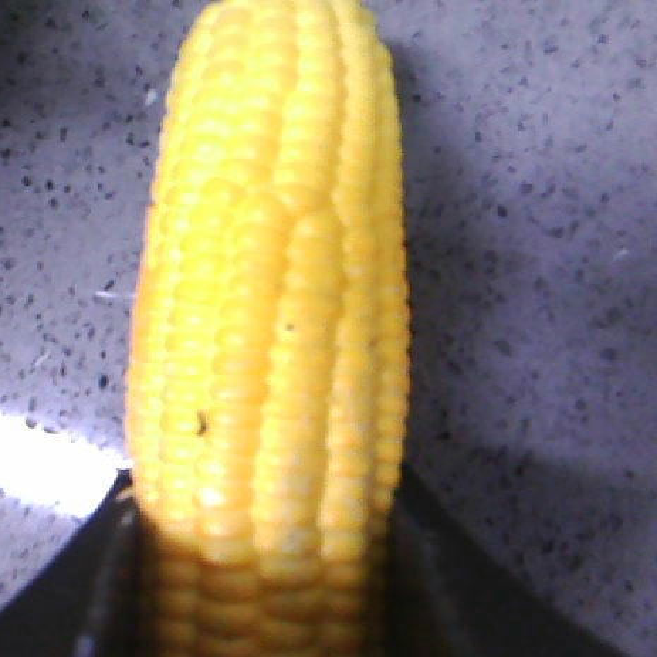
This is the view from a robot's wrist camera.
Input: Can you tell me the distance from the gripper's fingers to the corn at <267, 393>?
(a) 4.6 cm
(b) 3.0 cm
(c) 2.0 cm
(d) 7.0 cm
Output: b
